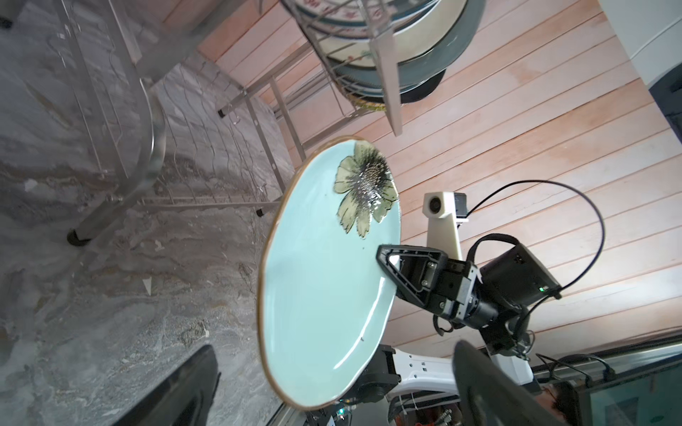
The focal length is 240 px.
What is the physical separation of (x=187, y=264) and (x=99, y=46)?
1.014 feet

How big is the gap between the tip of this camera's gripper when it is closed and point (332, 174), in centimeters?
11.3

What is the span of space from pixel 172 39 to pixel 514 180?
80.1 cm

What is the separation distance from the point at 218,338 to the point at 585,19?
3.461ft

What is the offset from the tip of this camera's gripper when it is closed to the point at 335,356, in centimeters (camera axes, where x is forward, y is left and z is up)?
(10.1, 0.0, -5.6)

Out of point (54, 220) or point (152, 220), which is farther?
point (152, 220)

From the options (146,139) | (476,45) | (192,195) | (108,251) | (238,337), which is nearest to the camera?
(146,139)

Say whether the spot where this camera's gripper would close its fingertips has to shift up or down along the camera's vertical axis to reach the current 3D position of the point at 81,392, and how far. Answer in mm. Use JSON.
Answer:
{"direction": "down", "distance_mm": 83}

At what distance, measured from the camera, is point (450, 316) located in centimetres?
25.8

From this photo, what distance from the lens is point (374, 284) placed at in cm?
25.7

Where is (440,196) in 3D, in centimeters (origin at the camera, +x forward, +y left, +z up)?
(31.2, -13.8, 2.6)

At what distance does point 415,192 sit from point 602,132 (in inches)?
18.44

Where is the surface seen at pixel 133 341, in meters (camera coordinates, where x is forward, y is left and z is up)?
(0.236, 0.200, -0.115)

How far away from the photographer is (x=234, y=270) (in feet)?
1.287

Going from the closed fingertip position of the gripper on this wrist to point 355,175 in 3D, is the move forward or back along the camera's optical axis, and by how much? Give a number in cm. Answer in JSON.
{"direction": "forward", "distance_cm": 10.7}

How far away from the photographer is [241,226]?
17.71 inches

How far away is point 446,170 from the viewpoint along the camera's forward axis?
28.76 inches

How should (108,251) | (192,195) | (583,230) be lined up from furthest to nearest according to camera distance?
1. (583,230)
2. (192,195)
3. (108,251)

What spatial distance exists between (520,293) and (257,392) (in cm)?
37.2

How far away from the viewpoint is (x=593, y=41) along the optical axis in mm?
608

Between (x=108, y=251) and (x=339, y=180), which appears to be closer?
(x=339, y=180)

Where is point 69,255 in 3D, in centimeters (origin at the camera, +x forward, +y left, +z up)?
(22.0, 24.5, -3.2)

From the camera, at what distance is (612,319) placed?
23.61 inches

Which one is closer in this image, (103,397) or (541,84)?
(103,397)

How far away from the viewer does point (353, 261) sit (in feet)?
0.731

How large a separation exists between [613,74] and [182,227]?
101.0 centimetres

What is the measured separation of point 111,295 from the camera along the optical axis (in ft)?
0.773
